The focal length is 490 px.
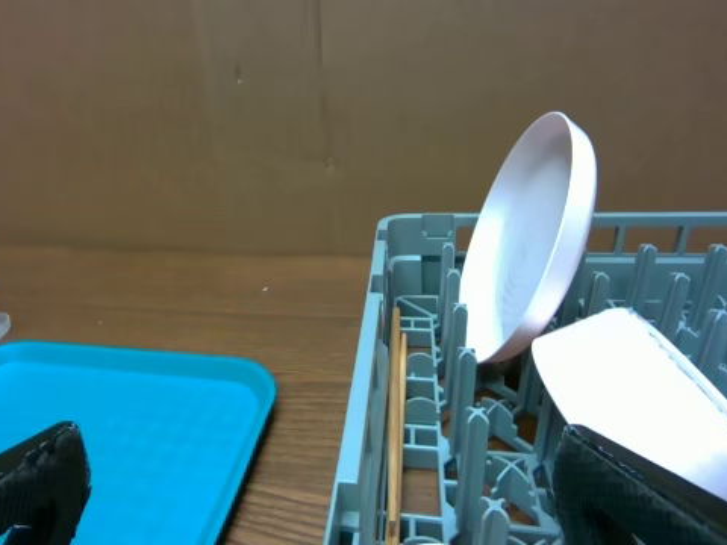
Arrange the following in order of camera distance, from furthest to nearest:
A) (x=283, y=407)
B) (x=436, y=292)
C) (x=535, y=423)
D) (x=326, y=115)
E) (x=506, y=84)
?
(x=326, y=115) > (x=506, y=84) > (x=436, y=292) > (x=283, y=407) > (x=535, y=423)

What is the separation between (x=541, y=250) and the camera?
35.2 centimetres

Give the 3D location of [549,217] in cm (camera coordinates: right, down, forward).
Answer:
(13.0, -3.9, 36.1)

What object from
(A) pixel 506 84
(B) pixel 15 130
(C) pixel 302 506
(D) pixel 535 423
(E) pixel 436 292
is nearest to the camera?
(C) pixel 302 506

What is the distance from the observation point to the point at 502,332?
0.359 metres

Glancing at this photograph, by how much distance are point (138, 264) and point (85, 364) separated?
0.786 ft

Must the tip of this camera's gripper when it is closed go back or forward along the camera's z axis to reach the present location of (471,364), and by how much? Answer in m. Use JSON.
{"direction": "forward", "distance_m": 0.182}

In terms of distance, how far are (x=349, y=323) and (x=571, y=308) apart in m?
0.201

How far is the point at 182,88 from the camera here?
1.890 ft

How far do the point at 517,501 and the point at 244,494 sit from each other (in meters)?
0.163

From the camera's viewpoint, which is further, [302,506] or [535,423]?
[535,423]

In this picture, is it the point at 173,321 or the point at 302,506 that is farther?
the point at 173,321

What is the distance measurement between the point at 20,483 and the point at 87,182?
0.693m

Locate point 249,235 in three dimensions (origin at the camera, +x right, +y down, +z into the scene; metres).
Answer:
(-0.155, -0.050, 0.652)

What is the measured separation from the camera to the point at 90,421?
35.9cm

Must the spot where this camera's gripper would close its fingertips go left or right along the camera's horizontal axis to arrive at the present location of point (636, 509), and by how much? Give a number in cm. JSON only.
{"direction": "right", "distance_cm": 4.9}

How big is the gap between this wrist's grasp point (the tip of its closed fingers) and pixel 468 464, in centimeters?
16.9

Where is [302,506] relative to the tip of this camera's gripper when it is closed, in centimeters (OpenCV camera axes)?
(-2.9, 10.9, 20.4)

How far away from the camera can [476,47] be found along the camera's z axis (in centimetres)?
51.7

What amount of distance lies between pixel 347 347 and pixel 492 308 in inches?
5.33

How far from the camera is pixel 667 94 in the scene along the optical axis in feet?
1.697

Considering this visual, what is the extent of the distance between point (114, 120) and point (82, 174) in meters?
0.102

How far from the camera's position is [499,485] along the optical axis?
0.276m

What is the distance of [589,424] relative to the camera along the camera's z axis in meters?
0.224

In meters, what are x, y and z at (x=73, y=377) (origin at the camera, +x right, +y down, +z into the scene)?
(-0.255, 0.093, 0.408)

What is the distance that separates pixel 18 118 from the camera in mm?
629

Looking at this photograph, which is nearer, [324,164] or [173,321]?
[173,321]
